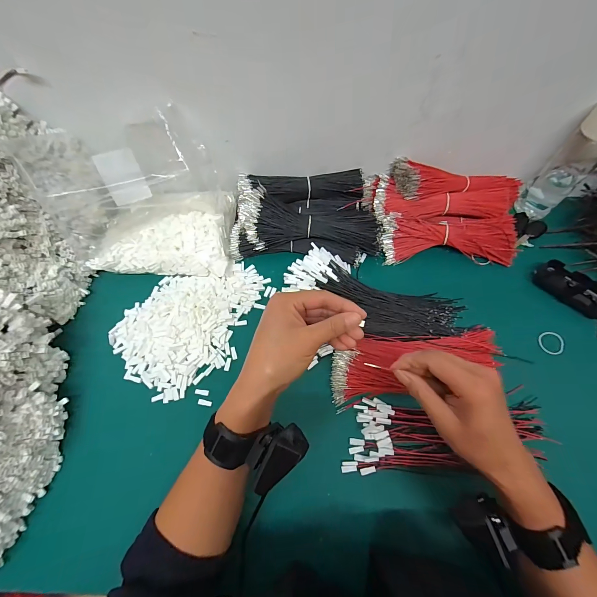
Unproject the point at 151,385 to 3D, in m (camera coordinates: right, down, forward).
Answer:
(-0.216, 0.128, 0.430)

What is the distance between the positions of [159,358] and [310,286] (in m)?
0.25

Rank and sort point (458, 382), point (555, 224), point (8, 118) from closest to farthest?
point (458, 382), point (8, 118), point (555, 224)

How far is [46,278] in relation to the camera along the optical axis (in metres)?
0.44

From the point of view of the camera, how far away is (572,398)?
1.939ft

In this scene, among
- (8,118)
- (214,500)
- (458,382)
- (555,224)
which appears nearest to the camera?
(458,382)

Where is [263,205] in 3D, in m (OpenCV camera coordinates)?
(-0.058, -0.156, 0.486)

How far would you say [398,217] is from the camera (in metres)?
0.50

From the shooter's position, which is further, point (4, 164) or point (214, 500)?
point (4, 164)

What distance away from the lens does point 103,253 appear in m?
0.49

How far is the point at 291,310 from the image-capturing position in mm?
264

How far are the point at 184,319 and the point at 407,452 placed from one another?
36.9 cm

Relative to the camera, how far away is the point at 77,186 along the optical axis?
48.1 centimetres

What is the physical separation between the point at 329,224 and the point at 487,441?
361 mm

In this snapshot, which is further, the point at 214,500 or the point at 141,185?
the point at 141,185

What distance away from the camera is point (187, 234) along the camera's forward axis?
19.25 inches

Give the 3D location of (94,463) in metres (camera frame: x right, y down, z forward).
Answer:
(-0.349, 0.281, 0.497)

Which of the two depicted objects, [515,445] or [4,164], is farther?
[4,164]

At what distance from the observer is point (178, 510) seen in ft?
0.89

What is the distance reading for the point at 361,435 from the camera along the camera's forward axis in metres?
0.39

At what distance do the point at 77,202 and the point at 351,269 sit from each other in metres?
0.46

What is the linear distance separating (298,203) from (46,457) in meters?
0.53

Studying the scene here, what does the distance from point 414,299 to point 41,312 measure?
0.57 metres
